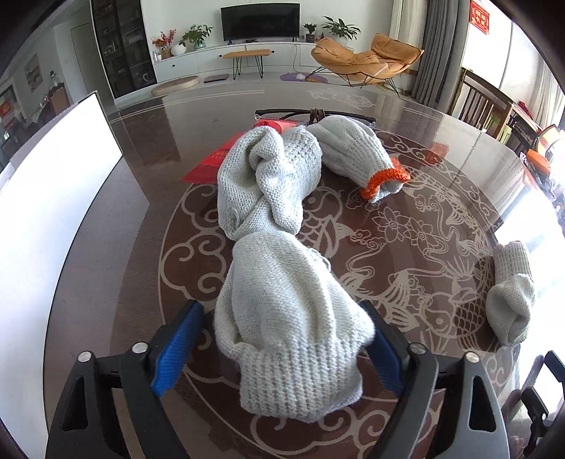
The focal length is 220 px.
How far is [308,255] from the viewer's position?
9.2 cm

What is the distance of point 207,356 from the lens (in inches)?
4.19

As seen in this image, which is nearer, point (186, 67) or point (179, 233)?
point (179, 233)

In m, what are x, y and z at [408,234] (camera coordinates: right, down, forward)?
(0.103, -0.008, 0.148)

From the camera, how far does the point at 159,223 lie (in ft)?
0.510

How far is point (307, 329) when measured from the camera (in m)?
0.075

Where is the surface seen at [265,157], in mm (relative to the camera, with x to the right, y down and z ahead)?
(-6, -45, 106)

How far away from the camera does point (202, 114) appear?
0.846ft

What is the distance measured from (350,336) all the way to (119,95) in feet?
12.142

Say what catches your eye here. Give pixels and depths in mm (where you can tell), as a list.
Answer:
- pale grey knitted glove (290, 318): 77 mm
- bunched glove (268, 180): 109 mm
- orange-cuffed glove (353, 152): 148 mm
- white container (53, 198)
- red packet (212, 162): 150 mm

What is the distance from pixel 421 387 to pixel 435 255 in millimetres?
125

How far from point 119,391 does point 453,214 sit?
0.310m

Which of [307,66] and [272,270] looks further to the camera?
[307,66]

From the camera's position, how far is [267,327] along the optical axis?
78 mm

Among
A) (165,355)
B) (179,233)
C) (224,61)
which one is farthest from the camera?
(224,61)

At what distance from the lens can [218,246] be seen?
5.66 inches

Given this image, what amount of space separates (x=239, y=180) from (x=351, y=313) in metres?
0.088

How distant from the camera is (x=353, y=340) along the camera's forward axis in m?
0.073
